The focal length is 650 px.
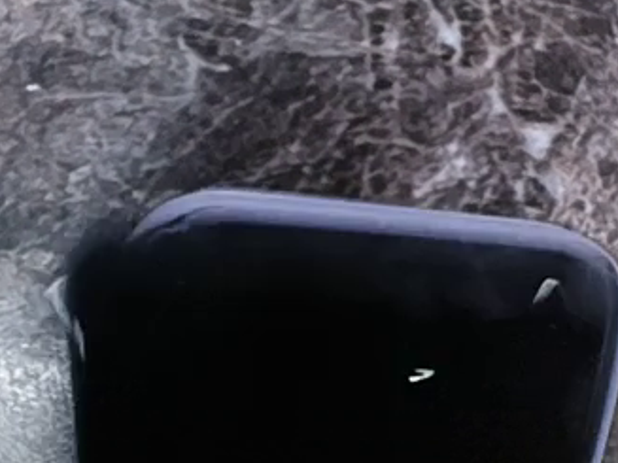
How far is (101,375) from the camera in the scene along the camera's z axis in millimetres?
100

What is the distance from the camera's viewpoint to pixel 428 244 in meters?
0.095

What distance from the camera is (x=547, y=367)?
9.7cm

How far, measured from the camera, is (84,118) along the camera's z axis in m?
0.095

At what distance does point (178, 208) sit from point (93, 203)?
14mm

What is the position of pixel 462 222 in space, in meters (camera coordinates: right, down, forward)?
(0.023, -0.001, 0.096)

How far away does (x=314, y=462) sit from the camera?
98 millimetres

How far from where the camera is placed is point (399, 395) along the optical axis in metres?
0.096

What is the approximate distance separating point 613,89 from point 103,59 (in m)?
0.080

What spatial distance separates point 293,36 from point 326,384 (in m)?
0.052

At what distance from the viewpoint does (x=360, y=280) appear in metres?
0.094

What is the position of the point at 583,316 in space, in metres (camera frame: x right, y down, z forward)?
(0.044, 0.014, 0.097)

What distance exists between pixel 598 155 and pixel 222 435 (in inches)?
2.91

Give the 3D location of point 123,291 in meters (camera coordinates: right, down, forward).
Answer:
(-0.029, 0.009, 0.097)

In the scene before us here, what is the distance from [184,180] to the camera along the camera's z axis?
9.6cm

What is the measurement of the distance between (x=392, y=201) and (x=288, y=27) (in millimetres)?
30

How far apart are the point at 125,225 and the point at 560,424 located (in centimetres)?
7.7

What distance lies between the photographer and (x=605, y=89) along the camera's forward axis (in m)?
0.093
